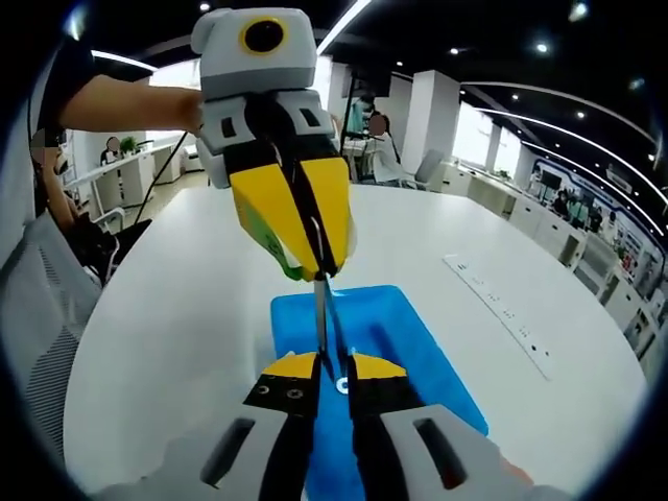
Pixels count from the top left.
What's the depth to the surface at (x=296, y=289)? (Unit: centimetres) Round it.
Roughly 26 cm.
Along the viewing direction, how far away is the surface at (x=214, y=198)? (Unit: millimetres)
Roughly 492 mm.
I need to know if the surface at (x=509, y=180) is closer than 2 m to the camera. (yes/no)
No.
